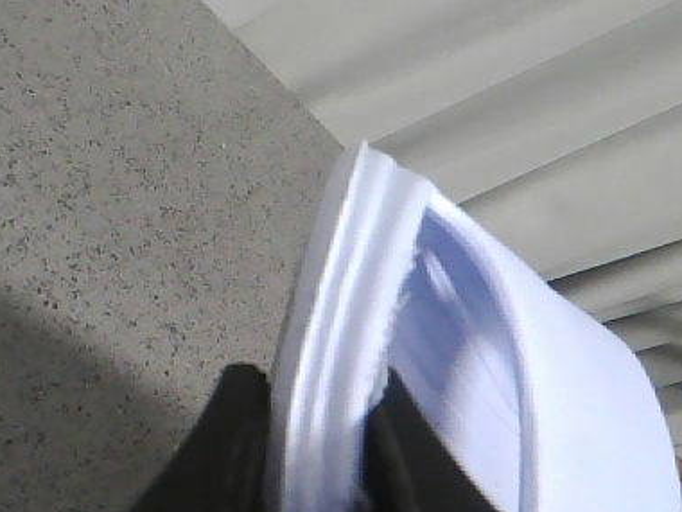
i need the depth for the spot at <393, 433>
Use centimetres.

Close to 9.6 centimetres.

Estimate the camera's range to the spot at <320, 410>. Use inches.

3.9 inches or so.

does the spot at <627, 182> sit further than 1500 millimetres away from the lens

No

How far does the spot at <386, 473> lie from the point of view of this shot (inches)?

It's roughly 3.5 inches from the lens.

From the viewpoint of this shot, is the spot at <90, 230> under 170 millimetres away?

No

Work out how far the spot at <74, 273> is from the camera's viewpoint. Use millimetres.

Estimated at 368 millimetres.

